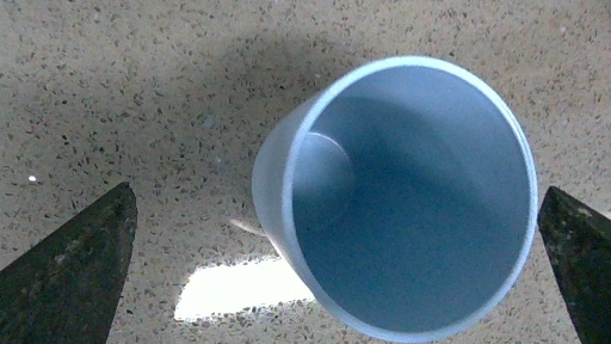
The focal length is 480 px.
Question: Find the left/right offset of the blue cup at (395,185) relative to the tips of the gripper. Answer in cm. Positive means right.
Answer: 3.5

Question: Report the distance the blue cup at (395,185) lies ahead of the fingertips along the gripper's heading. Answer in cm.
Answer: 8.0

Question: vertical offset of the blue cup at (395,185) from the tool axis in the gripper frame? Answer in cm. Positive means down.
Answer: 5.5

